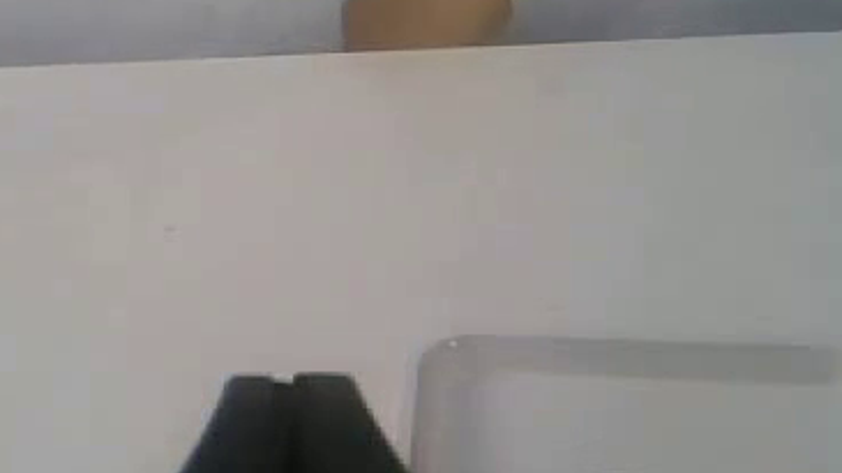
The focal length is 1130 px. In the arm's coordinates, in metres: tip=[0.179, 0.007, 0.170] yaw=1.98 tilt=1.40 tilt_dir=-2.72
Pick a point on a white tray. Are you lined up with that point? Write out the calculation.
White tray: pixel (815, 453)
Where the gripper would land if lowered vertically: below the image
Gap right in the image ≈ 0.167 m
Gap up in the image ≈ 0.190 m
Image right, in the arm's axes = (cos(yaw), sin(yaw)) = (cos(1.98), sin(1.98)) = (-0.398, 0.917)
Image up, in the arm's axes = (-sin(yaw), cos(yaw)) = (-0.917, -0.398)
Move = gap right × image right + gap up × image up = 0.167 × (-0.398, 0.917) + 0.190 × (-0.917, -0.398) = (-0.241, 0.078) m
Goal = tip + move = (0.179, 0.007) + (-0.241, 0.078) = (-0.062, 0.085) m
Distance to move = √((-0.241)² + 0.078²) = 0.253 m
Lined up (within 0.02 m)? 0.253 ≥ 0.02, so no
